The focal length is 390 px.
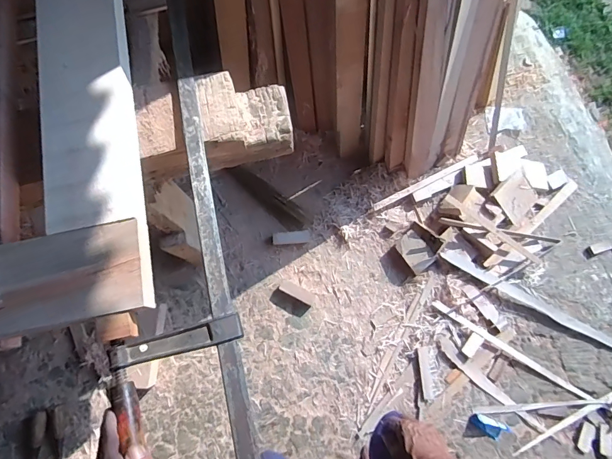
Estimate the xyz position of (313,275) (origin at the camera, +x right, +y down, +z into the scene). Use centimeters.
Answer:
(2.3, 14.8, 123.4)

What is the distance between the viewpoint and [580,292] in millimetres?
1221

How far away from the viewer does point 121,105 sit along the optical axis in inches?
21.45

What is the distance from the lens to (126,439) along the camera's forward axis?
1.380 feet

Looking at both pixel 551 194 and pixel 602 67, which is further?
pixel 602 67

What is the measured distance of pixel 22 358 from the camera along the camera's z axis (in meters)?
1.15

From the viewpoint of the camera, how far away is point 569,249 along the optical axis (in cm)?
125.2

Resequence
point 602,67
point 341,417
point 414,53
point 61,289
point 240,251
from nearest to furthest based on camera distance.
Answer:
point 61,289 → point 414,53 → point 341,417 → point 240,251 → point 602,67

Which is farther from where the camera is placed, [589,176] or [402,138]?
[589,176]

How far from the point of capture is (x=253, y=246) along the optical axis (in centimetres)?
125.3

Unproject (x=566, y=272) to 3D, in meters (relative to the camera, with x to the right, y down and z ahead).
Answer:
(0.811, 0.135, 1.230)

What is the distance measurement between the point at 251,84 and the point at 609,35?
1507mm

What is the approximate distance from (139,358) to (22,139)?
16.57 inches

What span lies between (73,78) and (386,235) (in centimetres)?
96.4

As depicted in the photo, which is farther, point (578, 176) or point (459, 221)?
point (578, 176)

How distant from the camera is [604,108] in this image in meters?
1.51

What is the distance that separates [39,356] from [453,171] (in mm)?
1437

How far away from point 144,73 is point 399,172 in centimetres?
81.3

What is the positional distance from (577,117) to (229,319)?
1.52 metres

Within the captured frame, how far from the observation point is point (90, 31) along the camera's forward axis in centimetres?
56.1

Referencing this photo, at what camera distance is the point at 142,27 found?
0.80m

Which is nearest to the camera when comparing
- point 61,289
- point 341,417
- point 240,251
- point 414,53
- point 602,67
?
point 61,289

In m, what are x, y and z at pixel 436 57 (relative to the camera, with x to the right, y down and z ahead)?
(0.308, -0.407, 0.923)
